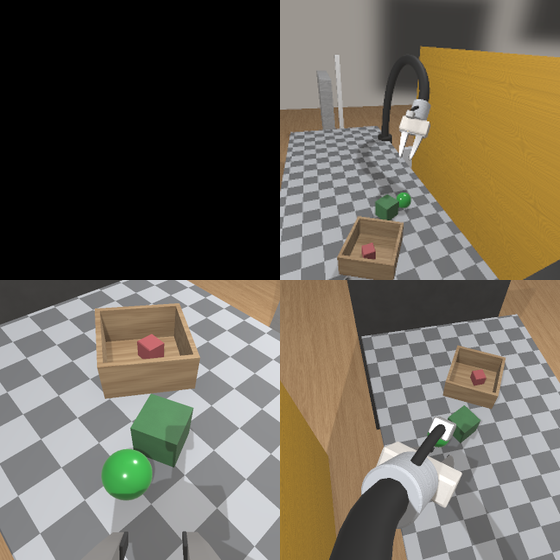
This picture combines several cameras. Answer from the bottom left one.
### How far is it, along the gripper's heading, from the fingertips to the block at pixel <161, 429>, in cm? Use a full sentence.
Along where the gripper points, the separation between its tips and the block at pixel <161, 429> is 15.5 centimetres.

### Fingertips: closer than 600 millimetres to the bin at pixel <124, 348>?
yes

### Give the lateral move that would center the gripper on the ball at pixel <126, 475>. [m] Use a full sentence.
Lining my fingers up with the ball at pixel <126, 475> takes a sideways move of 0.038 metres to the left.

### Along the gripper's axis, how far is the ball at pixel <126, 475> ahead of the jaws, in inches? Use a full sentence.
In the gripper's forward direction, the gap from the tips to the ball at pixel <126, 475> measures 4.8 inches.

